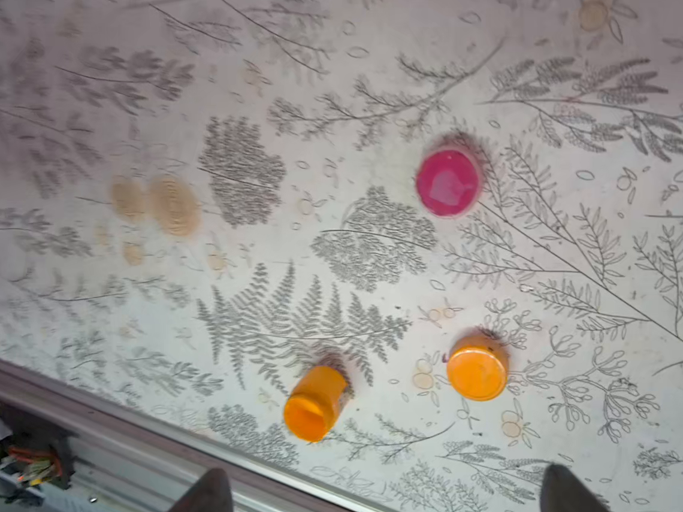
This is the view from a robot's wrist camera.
To drag the pink lid toward the centre of the photo, which way should it be pulled, left or right? -> left
Does moving the orange jar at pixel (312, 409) rightward, as the camera sees it, eat into the gap between it and the pink lid? -> yes
If the image is covered over from the top downward, is the pink lid hidden before the orange jar? -> yes
